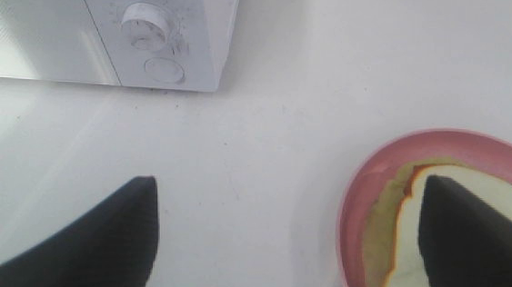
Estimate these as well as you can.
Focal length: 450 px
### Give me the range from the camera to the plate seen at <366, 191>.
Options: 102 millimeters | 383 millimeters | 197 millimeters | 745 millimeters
383 millimeters

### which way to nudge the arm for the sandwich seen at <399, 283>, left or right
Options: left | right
right

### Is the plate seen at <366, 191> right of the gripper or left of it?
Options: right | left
right

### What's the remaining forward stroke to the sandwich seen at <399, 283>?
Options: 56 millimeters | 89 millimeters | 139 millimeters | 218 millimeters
139 millimeters

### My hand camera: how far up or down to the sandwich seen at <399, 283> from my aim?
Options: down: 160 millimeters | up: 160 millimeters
down: 160 millimeters

